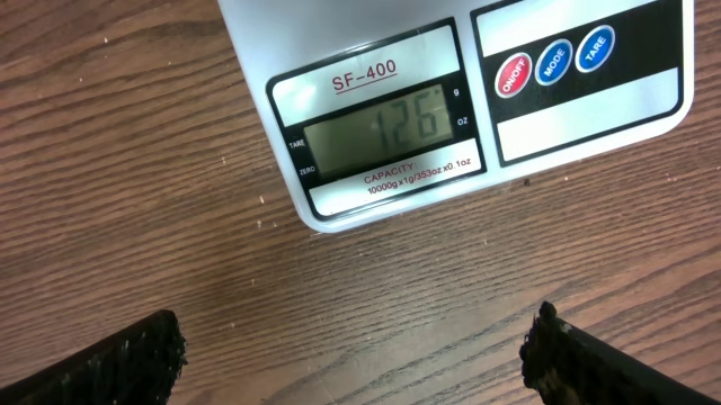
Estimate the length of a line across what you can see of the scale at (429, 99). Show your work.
Actual span ≈ 15.5 cm
Edge pixels: (259, 115), (684, 115)
Span in pixels = 684 - 259 = 425 px
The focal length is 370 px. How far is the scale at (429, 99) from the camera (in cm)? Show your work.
Distance from the camera = focal length × actual span / span in pixels = 370 × 15.5 / 425 = 13.5 cm
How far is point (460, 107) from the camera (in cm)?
13.1
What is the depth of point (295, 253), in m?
0.163
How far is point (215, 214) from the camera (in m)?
0.159
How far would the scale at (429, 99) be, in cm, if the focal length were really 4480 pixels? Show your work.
Distance from the camera = focal length × actual span / span in pixels = 4480 × 15.5 / 425 = 163.4 cm
